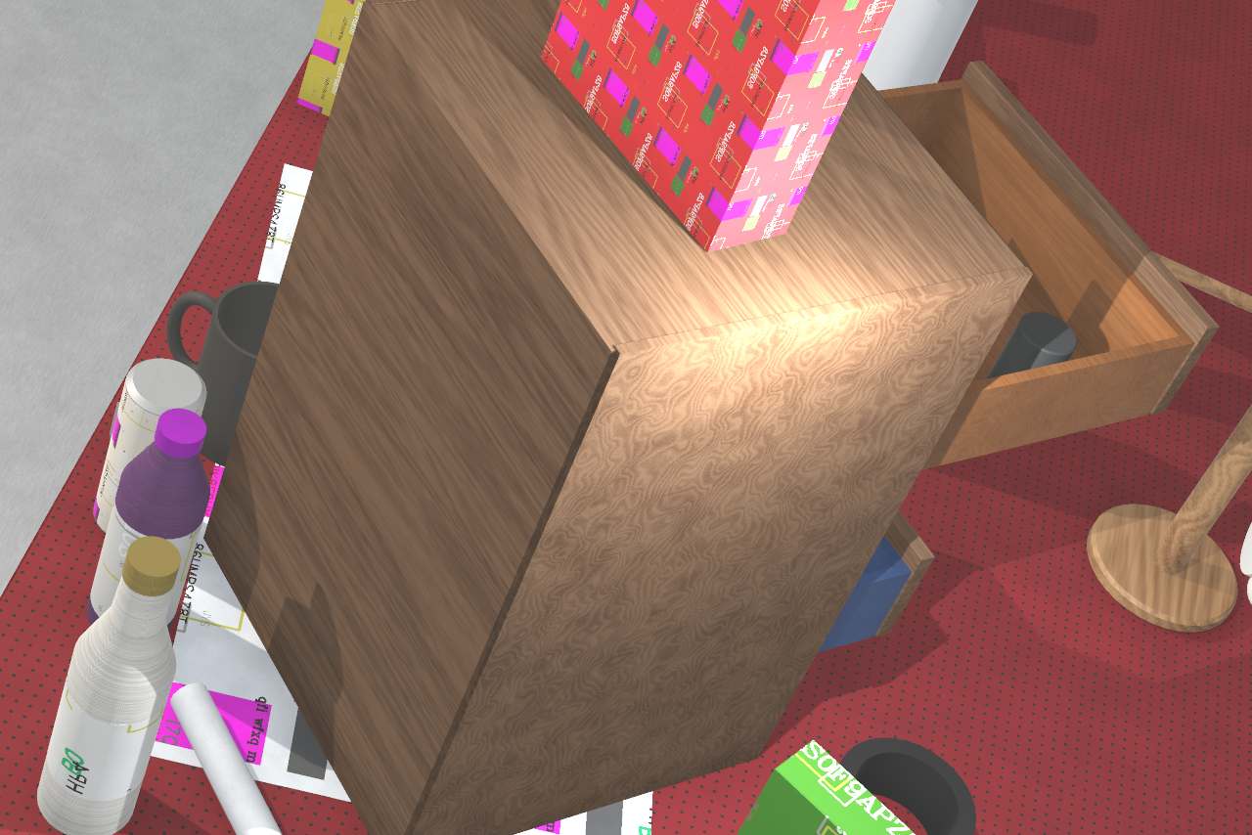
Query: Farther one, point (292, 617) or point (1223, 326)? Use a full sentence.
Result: Comparing point (1223, 326) and point (292, 617), the more distant object is point (1223, 326).
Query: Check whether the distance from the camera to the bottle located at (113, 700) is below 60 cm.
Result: Nope
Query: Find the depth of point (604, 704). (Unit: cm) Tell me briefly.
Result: Looking through the camera, point (604, 704) is about 158 cm away.
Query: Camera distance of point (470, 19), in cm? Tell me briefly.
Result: The camera depth at point (470, 19) is 146 cm.
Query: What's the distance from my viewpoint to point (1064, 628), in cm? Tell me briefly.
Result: The photo places point (1064, 628) at a depth of 196 cm.
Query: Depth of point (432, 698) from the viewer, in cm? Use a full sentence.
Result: From where the picture was taken, point (432, 698) is about 152 cm away.
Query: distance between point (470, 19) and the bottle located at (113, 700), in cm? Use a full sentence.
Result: Measured in 3D, the distance from point (470, 19) to the bottle located at (113, 700) is 44 cm.
